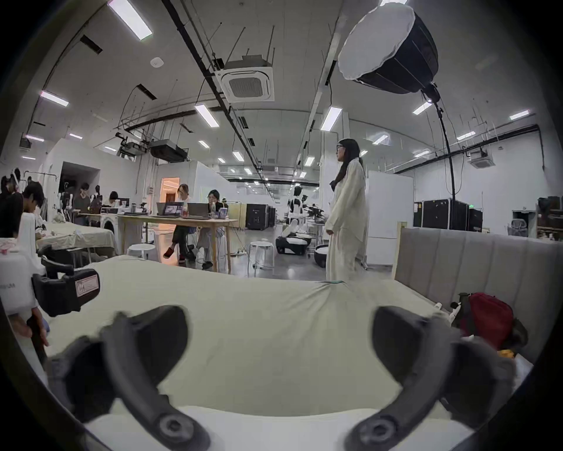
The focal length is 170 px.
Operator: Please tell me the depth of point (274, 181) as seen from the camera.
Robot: 7.60 metres
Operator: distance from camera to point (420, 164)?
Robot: 5.26 metres
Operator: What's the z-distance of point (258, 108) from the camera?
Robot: 5.35 metres
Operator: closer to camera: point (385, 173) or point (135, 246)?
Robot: point (135, 246)
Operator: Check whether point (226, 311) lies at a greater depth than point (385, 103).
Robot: no
